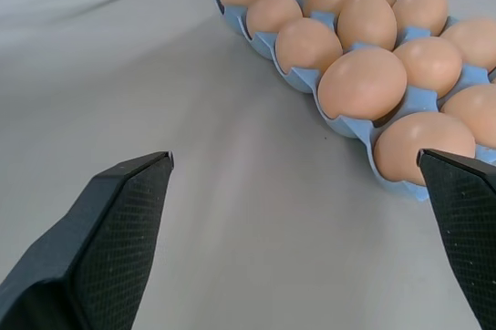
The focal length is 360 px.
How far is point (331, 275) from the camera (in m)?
0.162
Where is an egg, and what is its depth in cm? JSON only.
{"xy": [431, 129], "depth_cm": 17.8}
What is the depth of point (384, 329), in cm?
14.5
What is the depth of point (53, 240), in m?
0.061
